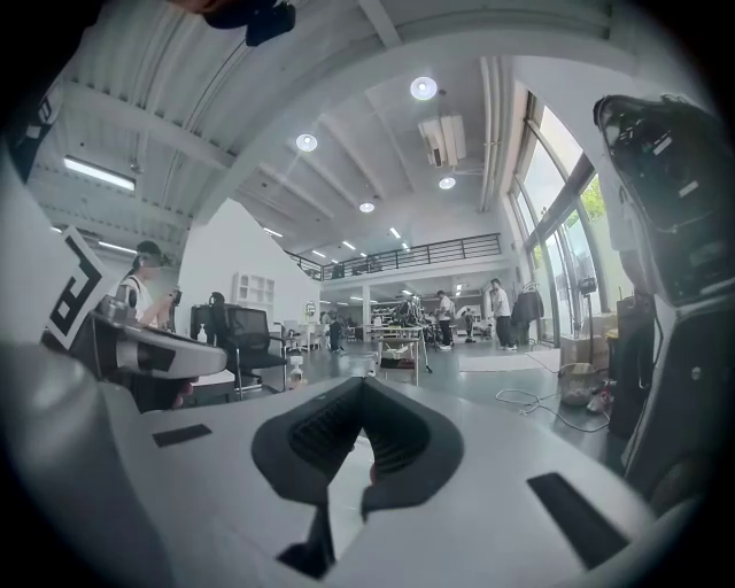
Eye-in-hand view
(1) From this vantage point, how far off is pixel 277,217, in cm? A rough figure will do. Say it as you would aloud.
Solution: Seven hundred sixteen centimetres
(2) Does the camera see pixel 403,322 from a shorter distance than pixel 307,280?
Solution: Yep
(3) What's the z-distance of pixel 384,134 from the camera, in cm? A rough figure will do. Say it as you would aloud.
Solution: Three hundred ninety-seven centimetres
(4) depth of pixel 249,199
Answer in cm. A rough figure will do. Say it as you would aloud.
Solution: Five hundred seventy-nine centimetres
